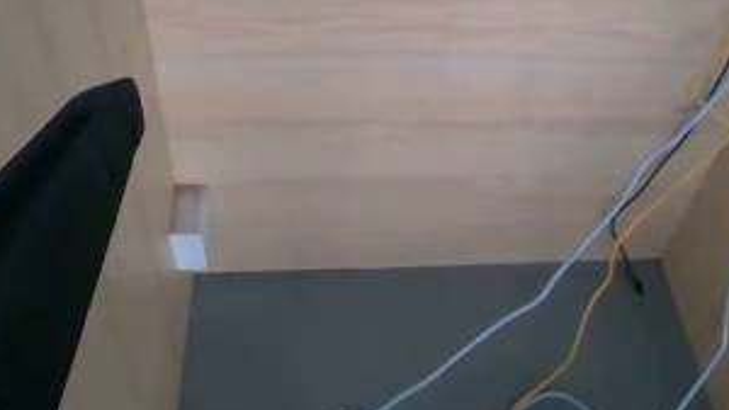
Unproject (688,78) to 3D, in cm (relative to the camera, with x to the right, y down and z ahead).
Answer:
(38.1, -14.6, 91.5)

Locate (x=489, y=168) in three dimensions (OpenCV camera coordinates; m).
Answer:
(0.161, -0.044, 1.023)

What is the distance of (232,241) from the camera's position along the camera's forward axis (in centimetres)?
111.3

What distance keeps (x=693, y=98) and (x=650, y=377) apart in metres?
0.401

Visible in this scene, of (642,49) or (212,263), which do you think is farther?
(212,263)

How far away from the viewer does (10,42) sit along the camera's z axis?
0.450m

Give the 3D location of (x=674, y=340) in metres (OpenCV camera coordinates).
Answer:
(0.441, 0.196, 1.135)

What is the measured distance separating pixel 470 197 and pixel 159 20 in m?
0.476

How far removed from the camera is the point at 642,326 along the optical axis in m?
1.143

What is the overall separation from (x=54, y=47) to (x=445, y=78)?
18.77 inches

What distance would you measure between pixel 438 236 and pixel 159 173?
1.334 ft

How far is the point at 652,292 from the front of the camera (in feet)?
3.841

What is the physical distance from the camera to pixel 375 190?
1044 millimetres

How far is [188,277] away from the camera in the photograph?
1.111 m

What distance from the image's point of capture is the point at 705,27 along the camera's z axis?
2.803 feet

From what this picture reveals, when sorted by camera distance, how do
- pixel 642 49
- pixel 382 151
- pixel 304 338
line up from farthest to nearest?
pixel 304 338 > pixel 382 151 > pixel 642 49

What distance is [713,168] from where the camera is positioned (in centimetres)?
103.6

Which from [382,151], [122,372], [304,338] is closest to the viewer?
[122,372]

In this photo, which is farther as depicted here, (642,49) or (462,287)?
(462,287)

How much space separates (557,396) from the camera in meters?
1.081

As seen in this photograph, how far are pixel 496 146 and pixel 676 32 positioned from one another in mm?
254

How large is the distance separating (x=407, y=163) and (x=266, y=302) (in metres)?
0.291
